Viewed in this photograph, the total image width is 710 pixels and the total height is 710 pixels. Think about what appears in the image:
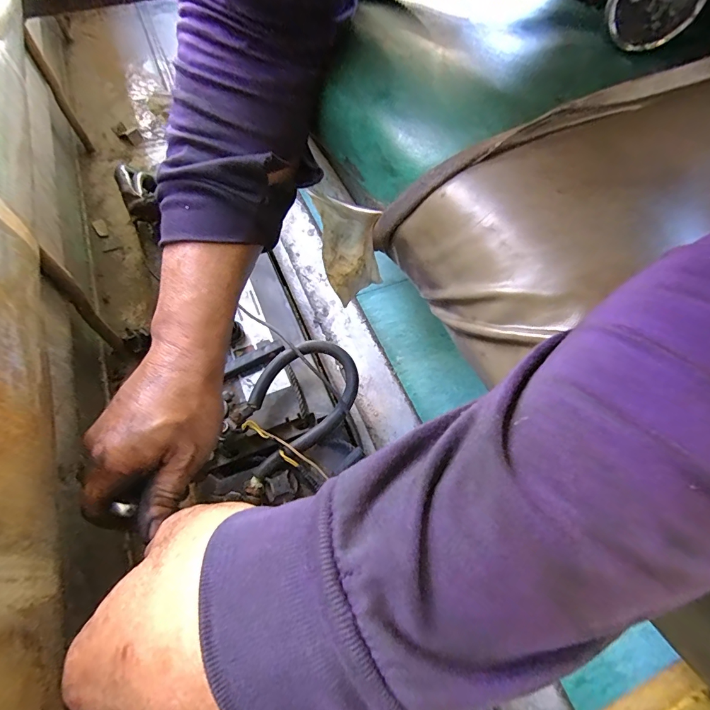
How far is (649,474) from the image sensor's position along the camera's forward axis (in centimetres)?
10.3

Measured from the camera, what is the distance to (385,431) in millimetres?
512

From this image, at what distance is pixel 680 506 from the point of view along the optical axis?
10.1cm

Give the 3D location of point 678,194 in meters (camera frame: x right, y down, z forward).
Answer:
(0.176, -0.087, 0.217)

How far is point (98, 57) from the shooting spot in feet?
3.208

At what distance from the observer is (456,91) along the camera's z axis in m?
0.256

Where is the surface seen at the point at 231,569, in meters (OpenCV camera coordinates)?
(-0.034, 0.059, 0.110)

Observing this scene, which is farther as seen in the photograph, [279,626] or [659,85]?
[659,85]

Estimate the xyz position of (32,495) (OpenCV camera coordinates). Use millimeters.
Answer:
(-161, 70, 199)

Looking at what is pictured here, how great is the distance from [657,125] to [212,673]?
1.097 feet

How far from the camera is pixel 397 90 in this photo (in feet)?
0.864

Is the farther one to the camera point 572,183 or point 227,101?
point 227,101

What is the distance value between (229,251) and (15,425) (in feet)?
0.523

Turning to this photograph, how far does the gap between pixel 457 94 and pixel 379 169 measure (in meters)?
0.065

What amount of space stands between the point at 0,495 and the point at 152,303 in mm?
473

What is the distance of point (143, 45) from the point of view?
3.322 feet

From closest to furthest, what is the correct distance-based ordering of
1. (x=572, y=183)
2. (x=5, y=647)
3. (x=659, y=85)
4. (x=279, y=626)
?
(x=279, y=626) → (x=5, y=647) → (x=572, y=183) → (x=659, y=85)

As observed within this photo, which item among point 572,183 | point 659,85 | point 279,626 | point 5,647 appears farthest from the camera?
point 659,85

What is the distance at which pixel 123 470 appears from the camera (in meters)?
0.247

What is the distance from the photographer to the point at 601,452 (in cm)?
10.6

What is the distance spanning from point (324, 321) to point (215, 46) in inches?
14.74

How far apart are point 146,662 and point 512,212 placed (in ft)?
0.806

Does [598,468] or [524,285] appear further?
[524,285]
